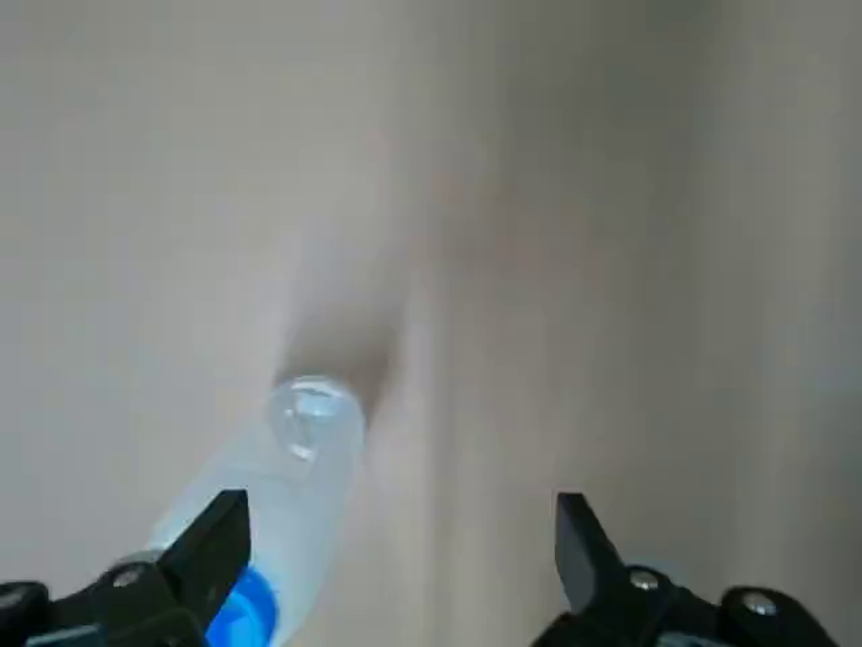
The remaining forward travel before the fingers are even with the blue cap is 5.3 cm.
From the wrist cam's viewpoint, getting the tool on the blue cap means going down.
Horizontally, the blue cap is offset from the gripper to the left.
